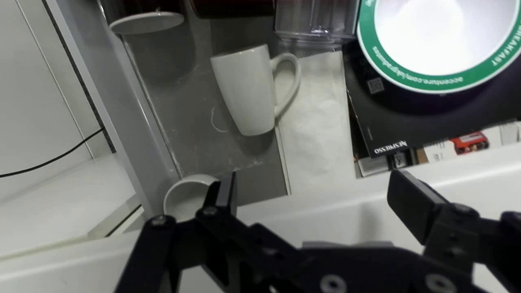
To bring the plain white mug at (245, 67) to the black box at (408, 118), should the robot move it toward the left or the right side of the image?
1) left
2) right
2

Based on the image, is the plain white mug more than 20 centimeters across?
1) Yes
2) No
2

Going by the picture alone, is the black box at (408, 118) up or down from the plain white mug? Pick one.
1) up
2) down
2

